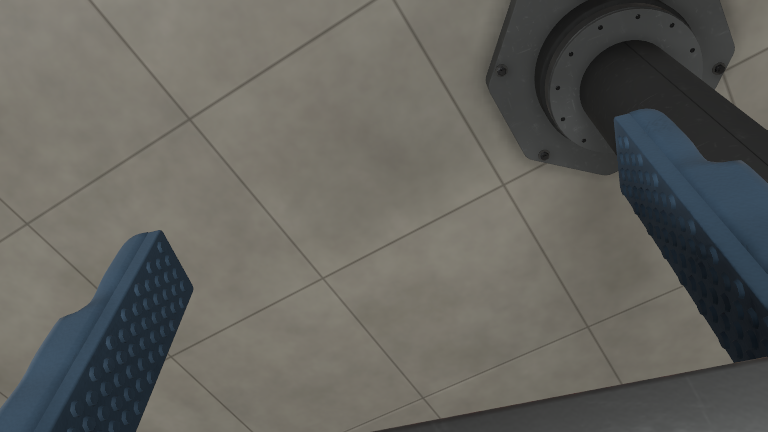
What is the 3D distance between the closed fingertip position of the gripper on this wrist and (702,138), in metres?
0.760

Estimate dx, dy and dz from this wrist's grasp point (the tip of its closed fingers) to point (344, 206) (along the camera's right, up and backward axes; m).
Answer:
(-0.092, 0.020, -1.304)

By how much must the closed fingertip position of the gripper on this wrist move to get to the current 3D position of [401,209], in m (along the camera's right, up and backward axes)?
(0.040, 0.013, -1.309)

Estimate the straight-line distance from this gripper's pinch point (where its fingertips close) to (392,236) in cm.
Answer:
134.9

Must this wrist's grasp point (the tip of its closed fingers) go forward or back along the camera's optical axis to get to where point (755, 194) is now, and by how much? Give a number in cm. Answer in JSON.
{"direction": "back", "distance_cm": 5.0}

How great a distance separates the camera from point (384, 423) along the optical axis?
1.843 meters

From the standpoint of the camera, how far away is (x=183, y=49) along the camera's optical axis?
126.7 cm

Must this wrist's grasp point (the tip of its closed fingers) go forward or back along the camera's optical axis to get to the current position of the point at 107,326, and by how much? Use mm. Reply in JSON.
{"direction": "back", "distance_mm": 28}

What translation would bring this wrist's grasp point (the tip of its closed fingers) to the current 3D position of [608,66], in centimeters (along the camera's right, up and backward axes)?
(38.5, 25.5, -92.5)

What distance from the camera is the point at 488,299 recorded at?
1.603 meters

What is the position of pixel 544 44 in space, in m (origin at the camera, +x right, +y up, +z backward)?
(0.309, 0.330, -1.208)

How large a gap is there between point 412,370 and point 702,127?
3.672 feet

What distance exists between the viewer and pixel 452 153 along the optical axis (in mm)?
1389

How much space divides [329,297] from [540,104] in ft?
2.330

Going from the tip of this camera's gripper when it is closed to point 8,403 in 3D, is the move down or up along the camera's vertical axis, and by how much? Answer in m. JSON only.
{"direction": "down", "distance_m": 0.035}

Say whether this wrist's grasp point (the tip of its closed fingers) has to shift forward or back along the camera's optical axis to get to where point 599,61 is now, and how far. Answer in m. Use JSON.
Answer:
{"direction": "forward", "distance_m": 0.960}

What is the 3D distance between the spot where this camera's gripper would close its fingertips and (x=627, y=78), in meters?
0.965

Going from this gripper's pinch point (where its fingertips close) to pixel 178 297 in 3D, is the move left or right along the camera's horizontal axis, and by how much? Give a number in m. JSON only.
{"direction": "left", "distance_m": 0.052}

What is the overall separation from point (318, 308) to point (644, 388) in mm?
1580

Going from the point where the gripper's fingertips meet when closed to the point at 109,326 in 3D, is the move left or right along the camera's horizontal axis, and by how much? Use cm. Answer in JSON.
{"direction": "left", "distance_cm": 5.6}
